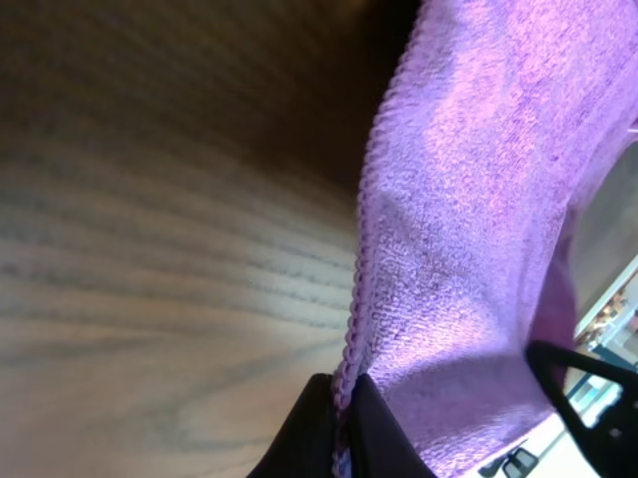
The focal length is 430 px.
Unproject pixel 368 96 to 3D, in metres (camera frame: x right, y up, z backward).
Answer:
(0.014, 0.040, -0.121)

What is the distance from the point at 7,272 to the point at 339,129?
0.085 metres

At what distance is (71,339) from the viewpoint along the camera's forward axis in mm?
106

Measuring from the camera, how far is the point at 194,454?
0.593 feet

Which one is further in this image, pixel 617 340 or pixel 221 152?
pixel 617 340

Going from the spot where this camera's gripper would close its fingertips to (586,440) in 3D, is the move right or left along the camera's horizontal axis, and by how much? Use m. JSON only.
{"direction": "right", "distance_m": 0.155}

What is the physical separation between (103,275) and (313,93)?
6.6 centimetres

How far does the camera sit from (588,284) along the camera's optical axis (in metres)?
0.707

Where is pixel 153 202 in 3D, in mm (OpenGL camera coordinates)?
(-37, 8, -98)

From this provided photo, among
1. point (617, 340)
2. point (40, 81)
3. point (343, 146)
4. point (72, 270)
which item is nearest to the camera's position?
point (40, 81)

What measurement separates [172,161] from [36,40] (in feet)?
0.107

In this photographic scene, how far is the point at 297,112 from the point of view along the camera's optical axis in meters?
0.108

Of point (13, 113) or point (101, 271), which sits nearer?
point (13, 113)

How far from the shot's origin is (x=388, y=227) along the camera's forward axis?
0.118 m

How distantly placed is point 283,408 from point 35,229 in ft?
0.513

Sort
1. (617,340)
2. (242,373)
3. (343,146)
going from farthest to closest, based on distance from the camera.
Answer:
(617,340)
(242,373)
(343,146)

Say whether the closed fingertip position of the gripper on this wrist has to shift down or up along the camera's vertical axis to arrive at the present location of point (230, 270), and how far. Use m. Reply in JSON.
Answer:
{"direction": "up", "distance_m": 0.025}

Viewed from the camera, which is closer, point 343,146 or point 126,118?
point 126,118

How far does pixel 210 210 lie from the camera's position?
0.110 m

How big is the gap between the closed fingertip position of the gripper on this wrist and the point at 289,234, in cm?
5.5

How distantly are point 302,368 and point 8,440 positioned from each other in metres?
0.112

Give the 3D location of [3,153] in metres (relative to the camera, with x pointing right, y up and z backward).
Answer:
(-0.053, 0.014, -0.074)

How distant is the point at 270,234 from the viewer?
12.9 centimetres

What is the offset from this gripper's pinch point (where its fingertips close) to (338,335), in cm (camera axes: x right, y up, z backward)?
(0.7, -1.1, -10.5)

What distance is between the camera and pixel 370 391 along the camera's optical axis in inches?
3.16

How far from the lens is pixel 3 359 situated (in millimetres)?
98
